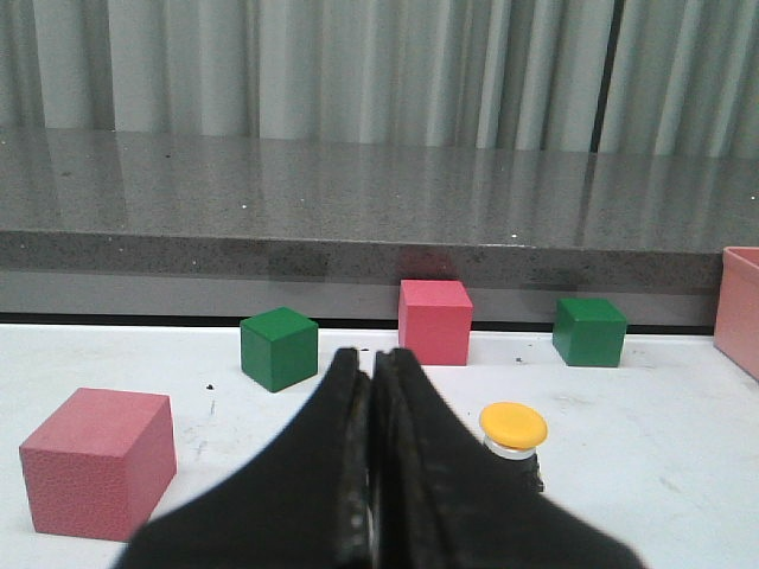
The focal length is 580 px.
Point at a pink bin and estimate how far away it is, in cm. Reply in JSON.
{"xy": [737, 331], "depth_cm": 55.1}
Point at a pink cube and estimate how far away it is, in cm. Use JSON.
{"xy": [99, 462], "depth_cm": 31.2}
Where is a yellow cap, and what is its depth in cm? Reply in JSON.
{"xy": [512, 426], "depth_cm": 32.6}
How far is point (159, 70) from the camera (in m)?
1.112
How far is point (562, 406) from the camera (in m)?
0.480
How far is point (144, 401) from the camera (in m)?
0.358
